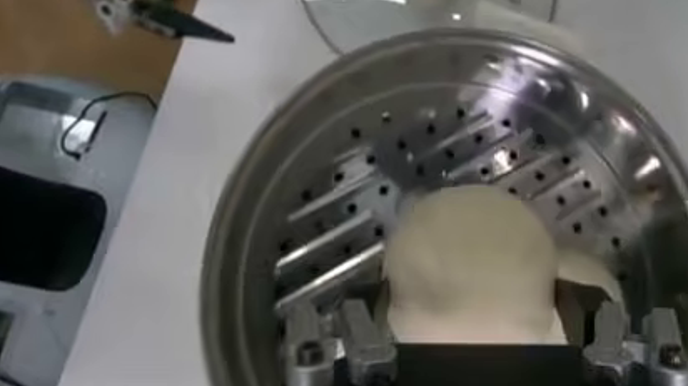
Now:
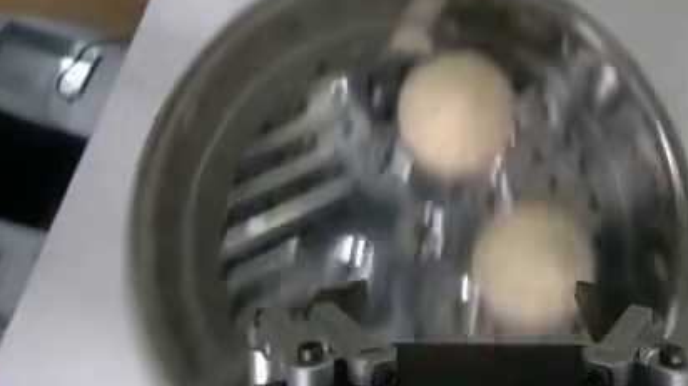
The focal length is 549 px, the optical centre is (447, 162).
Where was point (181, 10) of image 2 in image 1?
[201, 76]
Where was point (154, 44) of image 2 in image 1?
[177, 110]
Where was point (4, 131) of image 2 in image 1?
[15, 193]
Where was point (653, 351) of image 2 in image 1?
on the gripper
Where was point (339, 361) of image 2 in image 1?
on the gripper
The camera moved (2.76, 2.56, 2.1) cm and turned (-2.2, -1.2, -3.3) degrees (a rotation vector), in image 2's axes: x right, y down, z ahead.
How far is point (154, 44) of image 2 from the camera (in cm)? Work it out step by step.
Match in image 1: (177, 110)
Lens distortion: small
Corrected for the turn = (177, 110) rotated by (2.2, 1.2, 3.3) degrees = (194, 74)
Disparity in x = 194 − 154 = 40 px
Pixels from centre = 194 − 447 = -253 px
Depth = (focal length × move right − pixels from centre × move ahead) / disparity = (549 × 2.76 − (-253) × 2.1) / 40 = (1515.24 − (-531.3)) / 40 = 2046.54 / 40 = 51.2 cm
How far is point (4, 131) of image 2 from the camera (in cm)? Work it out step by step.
Match in image 1: (15, 193)
Lens distortion: small
Corrected for the turn = (15, 193) rotated by (2.2, 1.2, 3.3) degrees = (33, 147)
Disparity in x = 33 − 4 = 29 px
Pixels from centre = 33 − 447 = -414 px
Depth = (focal length × move right − pixels from centre × move ahead) / disparity = (549 × 2.76 − (-414) × 2.1) / 29 = (1515.24 − (-869.4)) / 29 = 2384.64 / 29 = 82.2 cm
